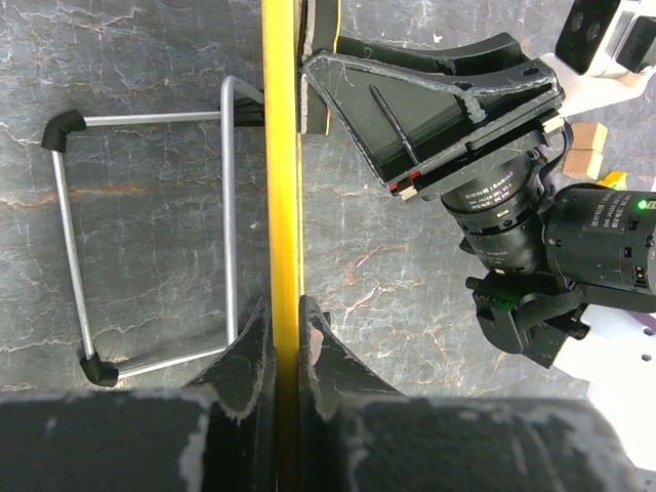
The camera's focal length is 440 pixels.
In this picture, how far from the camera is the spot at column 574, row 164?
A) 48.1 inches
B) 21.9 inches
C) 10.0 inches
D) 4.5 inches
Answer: B)
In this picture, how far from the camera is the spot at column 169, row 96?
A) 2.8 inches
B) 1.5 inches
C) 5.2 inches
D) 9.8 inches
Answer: D)
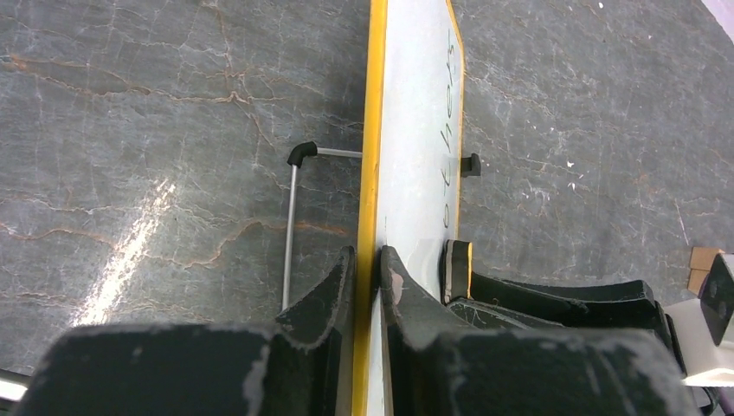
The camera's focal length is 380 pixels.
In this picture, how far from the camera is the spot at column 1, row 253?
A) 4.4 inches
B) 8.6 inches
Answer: B)
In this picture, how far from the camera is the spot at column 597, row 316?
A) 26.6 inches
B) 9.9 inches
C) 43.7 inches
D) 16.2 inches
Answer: B)
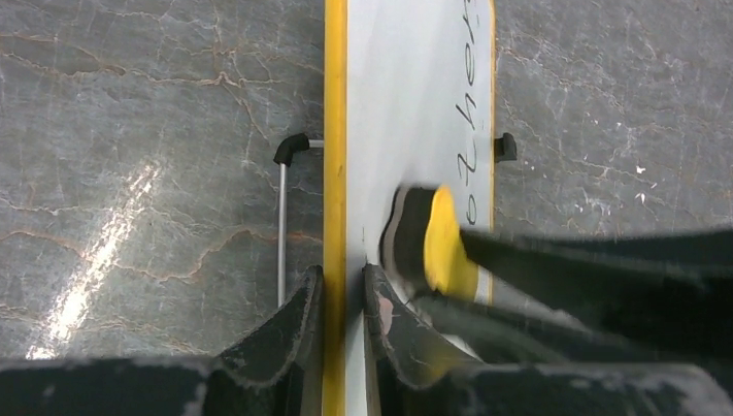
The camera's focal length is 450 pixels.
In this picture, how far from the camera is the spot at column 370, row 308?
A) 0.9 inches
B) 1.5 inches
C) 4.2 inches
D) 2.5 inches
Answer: C)
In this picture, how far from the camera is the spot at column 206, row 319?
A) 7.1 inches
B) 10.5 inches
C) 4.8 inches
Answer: B)
